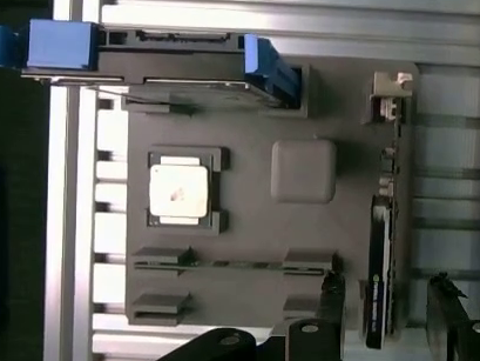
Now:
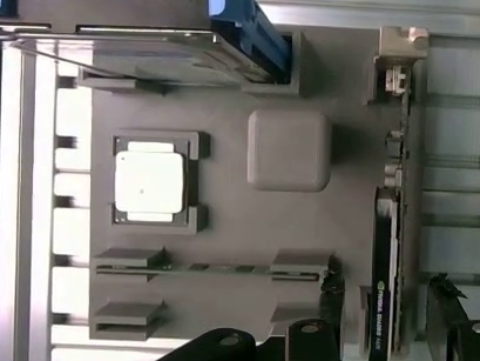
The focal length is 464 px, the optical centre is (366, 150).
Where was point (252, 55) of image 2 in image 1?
[273, 92]
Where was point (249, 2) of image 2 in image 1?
[273, 59]
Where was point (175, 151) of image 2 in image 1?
[201, 164]
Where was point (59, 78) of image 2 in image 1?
[99, 100]
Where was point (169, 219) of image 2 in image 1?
[195, 222]
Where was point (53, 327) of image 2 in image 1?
[94, 315]
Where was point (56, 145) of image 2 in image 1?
[97, 158]
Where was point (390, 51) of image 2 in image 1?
[382, 92]
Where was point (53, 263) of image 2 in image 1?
[94, 260]
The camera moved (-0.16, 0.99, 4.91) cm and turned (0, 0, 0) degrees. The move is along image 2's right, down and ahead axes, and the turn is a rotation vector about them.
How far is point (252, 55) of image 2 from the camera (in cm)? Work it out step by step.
Match in image 1: (273, 92)
Lens distortion: small
Corrected for the turn = (273, 92) rotated by (0, 0, 0) degrees = (273, 92)
Disparity in y = 92 - 55 = 37 px
Pixels from centre = 92 - 150 = -58 px
Depth = (focal length * move down - pixels from centre * move ahead) / disparity = (464 * 0.99 - (-58) * 4.91) / 37 = (459.36 - (-284.78)) / 37 = 744.14 / 37 = 20.1 cm
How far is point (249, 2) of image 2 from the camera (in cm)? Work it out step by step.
Match in image 1: (273, 59)
Lens distortion: small
Corrected for the turn = (273, 59) rotated by (0, 0, 0) degrees = (273, 59)
Disparity in y = 59 - 2 = 57 px
Pixels from centre = 59 - 150 = -91 px
Depth = (focal length * move down - pixels from centre * move ahead) / disparity = (464 * 0.99 - (-91) * 4.91) / 57 = (459.36 - (-446.81)) / 57 = 906.17 / 57 = 15.9 cm
